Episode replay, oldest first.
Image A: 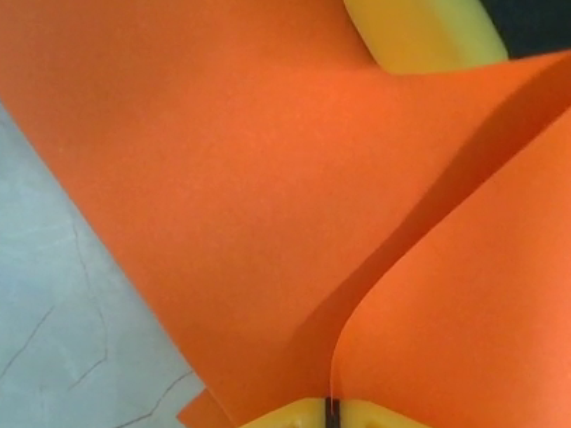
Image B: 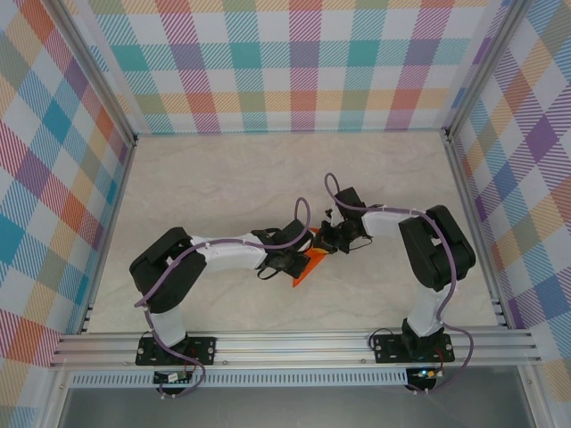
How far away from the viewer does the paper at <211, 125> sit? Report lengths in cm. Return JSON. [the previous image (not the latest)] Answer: {"result_cm": 9.0}
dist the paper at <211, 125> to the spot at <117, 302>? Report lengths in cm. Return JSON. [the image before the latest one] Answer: {"result_cm": 3.3}
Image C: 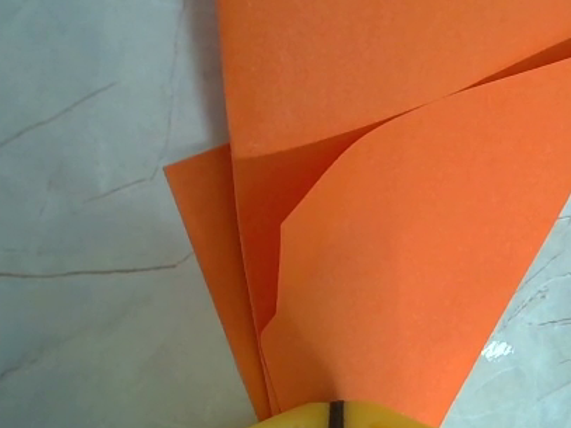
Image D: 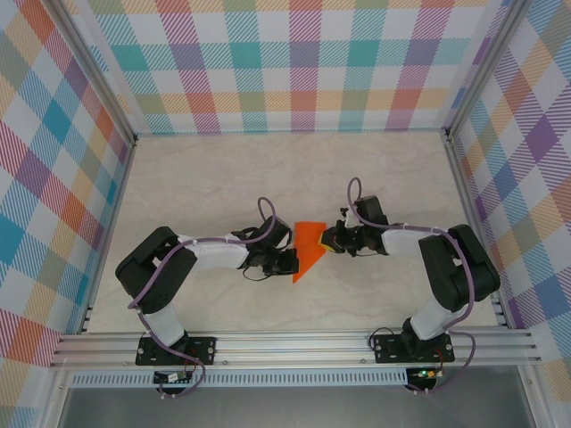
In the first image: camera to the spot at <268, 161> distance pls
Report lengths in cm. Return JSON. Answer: {"result_cm": 9.1}
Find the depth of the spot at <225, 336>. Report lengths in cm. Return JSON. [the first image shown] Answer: {"result_cm": 9.2}
